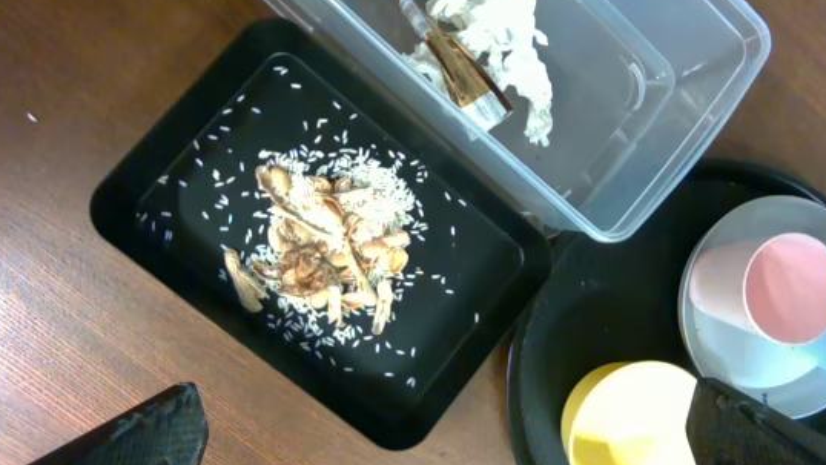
1. Checking alignment with the yellow bowl @ (625, 412): does the arm go left or right?
Right.
2. What's the approach-axis offset to the black tray @ (277, 85) from the fingertips (cm)?
30.7 centimetres.
3. how much do we translate the arm in the plane normal to the approach direction to target the black tray @ (277, 85)
(Unit: cm)
Left 12.9 centimetres / up 0.8 centimetres.
4. how far do I still have to push forward to be even with the yellow bowl @ (625, 412)
(Unit: cm)
22.9 centimetres.
5. The yellow bowl @ (625, 412): does the gripper go up or down in its camera picture to point straight at it?
Down.
